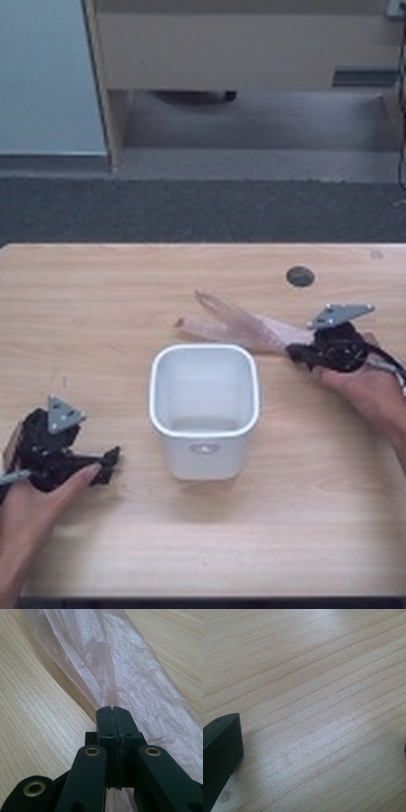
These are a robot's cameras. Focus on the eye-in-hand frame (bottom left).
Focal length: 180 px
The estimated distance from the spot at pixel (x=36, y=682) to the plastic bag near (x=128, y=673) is 0.07 m.
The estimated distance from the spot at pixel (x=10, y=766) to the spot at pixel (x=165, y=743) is 0.09 m.
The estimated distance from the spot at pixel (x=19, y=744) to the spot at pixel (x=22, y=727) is 0.01 m.
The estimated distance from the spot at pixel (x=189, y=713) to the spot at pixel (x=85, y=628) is 0.10 m.
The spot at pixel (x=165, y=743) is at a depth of 0.09 m.
